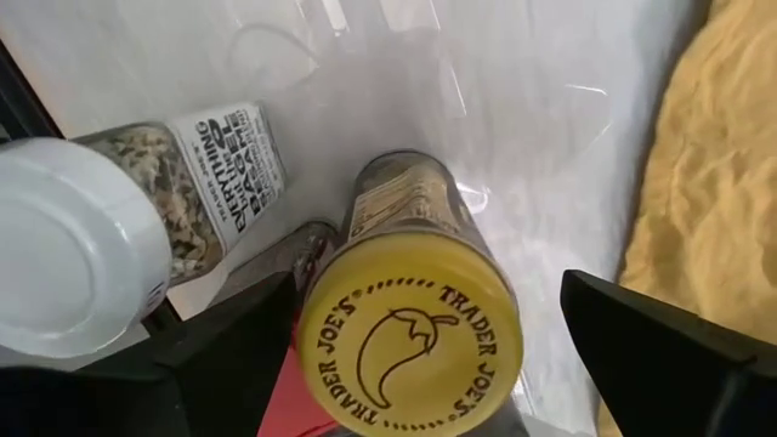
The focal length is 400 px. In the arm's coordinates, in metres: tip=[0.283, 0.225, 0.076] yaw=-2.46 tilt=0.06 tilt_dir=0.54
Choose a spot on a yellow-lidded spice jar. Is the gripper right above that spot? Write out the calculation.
Yellow-lidded spice jar: pixel (410, 328)
Spot straight below the gripper: (434, 287)
Gap right in the image ≈ -0.006 m
Gap up in the image ≈ 0.006 m (as if seen from straight overhead; perspective puts the point's pixel below the landing spot)
Image right, in the arm's axes = (cos(yaw), sin(yaw)) = (cos(-2.46), sin(-2.46)) = (-0.777, -0.630)
Image up, in the arm's axes = (-sin(yaw), cos(yaw)) = (0.630, -0.777)
Move = gap right · image right + gap up · image up = -0.006 · (-0.777, -0.630) + 0.006 · (0.630, -0.777) = (0.008, -0.001) m
Target = tip + move = (0.283, 0.225) + (0.008, -0.001) = (0.291, 0.224) m
Distance to move = √(0.008² + (-0.001)²) = 0.008 m
Lined up (within 0.02 m)? 0.008 < 0.02, so yes
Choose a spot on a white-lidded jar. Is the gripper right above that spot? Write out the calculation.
White-lidded jar: pixel (73, 243)
Spot straight below the gripper: (434, 287)
Gap right in the image ≈ -0.072 m
Gap up in the image ≈ 0.025 m
Image right, in the arm's axes = (cos(yaw), sin(yaw)) = (cos(-2.46), sin(-2.46)) = (-0.777, -0.630)
Image up, in the arm's axes = (-sin(yaw), cos(yaw)) = (0.630, -0.777)
Move = gap right · image right + gap up · image up = -0.072 · (-0.777, -0.630) + 0.025 · (0.630, -0.777) = (0.072, 0.026) m
Target = tip + move = (0.283, 0.225) + (0.072, 0.026) = (0.355, 0.251) m
Distance to move = √(0.072² + 0.026²) = 0.077 m
Lined up (within 0.02 m)? 0.077 ≥ 0.02, so no
